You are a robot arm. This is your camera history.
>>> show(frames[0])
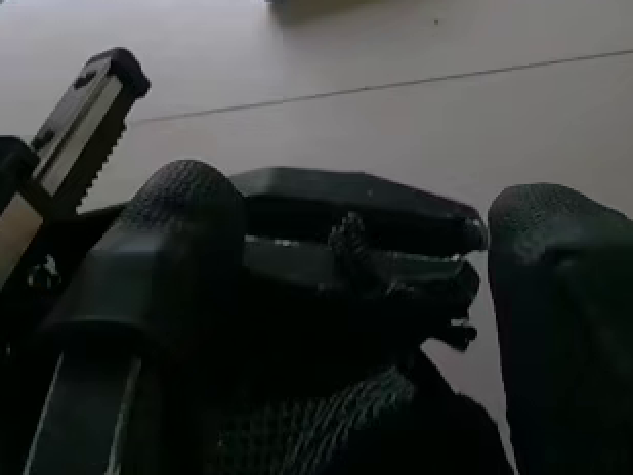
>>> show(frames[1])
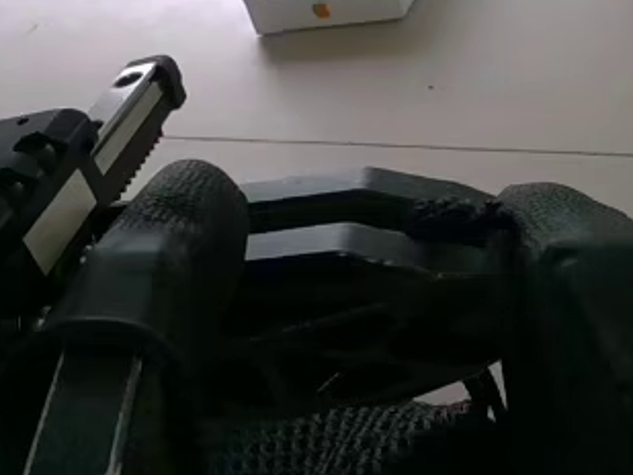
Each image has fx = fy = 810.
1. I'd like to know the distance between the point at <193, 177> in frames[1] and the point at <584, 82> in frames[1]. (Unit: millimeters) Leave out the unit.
271
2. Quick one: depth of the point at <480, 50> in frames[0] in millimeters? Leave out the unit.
323
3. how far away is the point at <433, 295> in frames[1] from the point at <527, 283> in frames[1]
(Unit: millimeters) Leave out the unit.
36
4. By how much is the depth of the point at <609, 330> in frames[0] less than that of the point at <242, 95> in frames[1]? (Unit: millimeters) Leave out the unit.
331
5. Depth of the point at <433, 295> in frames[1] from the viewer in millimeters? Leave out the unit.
112
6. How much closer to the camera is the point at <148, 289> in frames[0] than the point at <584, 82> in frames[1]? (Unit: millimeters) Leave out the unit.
252
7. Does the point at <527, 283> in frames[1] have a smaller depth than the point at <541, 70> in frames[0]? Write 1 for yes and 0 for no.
1
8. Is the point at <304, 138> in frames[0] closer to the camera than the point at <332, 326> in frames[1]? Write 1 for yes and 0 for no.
0
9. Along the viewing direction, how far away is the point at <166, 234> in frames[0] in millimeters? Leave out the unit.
85
